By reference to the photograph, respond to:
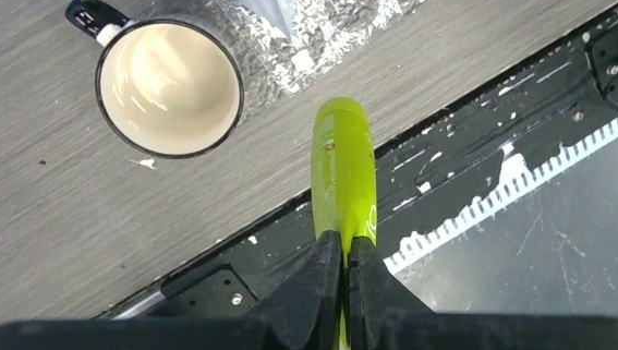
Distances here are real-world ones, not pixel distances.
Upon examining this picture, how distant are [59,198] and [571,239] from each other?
21.06 inches

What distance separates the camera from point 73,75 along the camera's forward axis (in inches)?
15.28

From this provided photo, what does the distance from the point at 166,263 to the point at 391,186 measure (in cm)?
23.0

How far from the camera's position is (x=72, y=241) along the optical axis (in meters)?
0.44

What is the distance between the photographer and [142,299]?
1.538 ft

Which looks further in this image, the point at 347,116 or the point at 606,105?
the point at 606,105

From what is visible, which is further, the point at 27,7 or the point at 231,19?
the point at 27,7

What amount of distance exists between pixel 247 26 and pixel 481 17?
230 millimetres

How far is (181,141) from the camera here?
327 mm

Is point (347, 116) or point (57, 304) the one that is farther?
point (57, 304)

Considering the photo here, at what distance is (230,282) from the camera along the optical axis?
1.551ft

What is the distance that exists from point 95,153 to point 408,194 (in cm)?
28.9

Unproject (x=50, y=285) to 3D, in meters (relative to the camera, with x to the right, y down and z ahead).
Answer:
(-0.236, 0.101, 0.451)

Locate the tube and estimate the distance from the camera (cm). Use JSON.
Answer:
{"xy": [343, 171], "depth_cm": 16.5}

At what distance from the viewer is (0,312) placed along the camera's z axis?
45.3 cm

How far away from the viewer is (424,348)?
0.03 metres

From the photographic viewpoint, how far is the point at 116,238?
44.3 cm

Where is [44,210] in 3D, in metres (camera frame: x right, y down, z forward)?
(-0.227, 0.031, 0.424)
